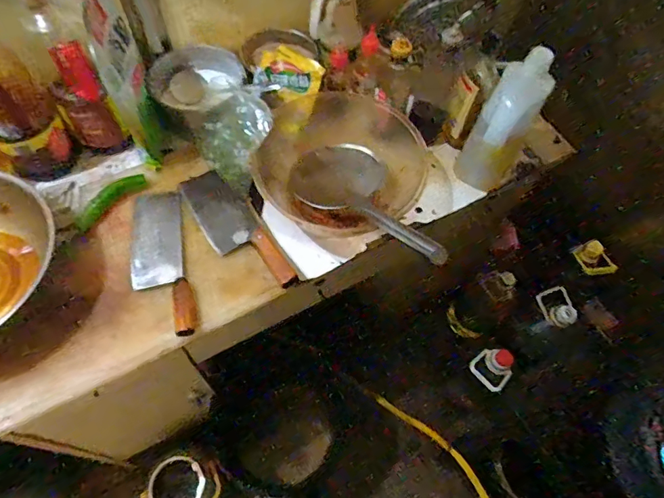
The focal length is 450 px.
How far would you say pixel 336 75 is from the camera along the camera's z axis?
920 mm

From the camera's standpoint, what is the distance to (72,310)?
0.730 meters

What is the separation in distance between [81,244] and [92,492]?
900 millimetres

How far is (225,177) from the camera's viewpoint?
80.8cm

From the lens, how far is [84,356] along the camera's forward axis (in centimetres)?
70.8

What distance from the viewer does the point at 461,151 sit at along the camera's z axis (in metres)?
0.903

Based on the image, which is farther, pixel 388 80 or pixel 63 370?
pixel 388 80

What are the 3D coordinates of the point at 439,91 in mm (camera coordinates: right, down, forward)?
(203, -298, 856)

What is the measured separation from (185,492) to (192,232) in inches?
26.93

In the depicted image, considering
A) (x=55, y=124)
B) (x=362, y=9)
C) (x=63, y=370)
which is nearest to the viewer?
(x=63, y=370)

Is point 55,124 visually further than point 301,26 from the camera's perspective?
No

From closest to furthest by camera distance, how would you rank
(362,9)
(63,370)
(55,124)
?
(63,370)
(55,124)
(362,9)

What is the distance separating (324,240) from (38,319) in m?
0.475

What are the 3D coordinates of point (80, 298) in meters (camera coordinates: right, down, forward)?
(-0.406, 0.080, 0.736)

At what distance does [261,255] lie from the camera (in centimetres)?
75.3

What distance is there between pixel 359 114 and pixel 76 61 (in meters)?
0.472

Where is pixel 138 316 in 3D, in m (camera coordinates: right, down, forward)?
(-0.312, 0.108, 0.735)

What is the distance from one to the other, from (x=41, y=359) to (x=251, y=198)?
41.2 centimetres

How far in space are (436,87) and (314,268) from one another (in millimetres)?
414

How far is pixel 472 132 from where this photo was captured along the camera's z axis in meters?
0.865

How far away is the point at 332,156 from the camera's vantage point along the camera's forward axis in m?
0.859

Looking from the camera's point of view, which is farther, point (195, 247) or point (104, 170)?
point (104, 170)

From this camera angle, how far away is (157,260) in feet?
2.447
